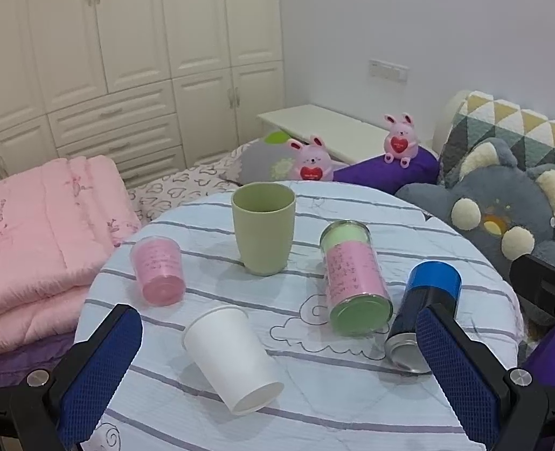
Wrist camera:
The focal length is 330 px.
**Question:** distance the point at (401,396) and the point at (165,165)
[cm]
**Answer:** 204.6 centimeters

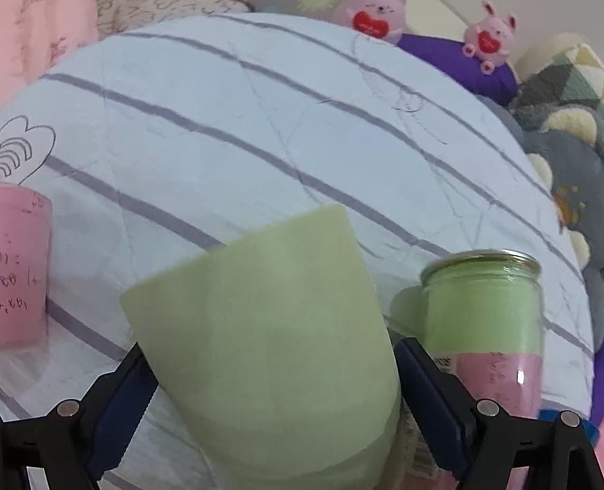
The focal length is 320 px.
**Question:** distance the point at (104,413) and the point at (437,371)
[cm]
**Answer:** 9.6 centimeters

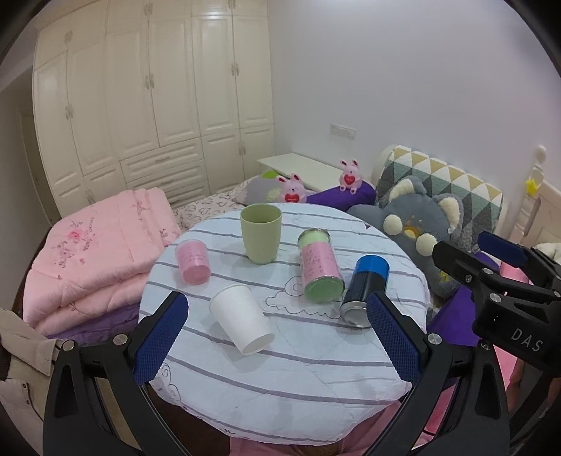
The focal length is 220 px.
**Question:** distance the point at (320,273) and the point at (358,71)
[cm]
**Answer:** 141.9 centimeters

